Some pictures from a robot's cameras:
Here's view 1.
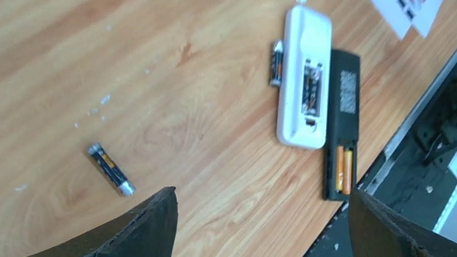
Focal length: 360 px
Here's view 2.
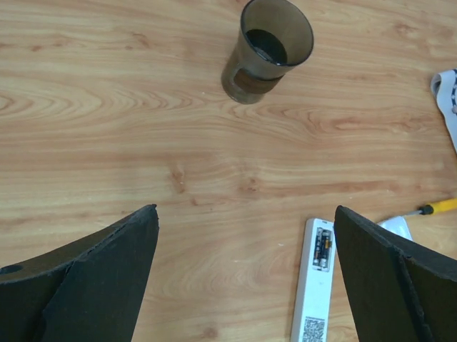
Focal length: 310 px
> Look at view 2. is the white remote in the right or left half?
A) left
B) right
B)
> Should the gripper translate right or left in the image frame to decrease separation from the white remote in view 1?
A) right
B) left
A)
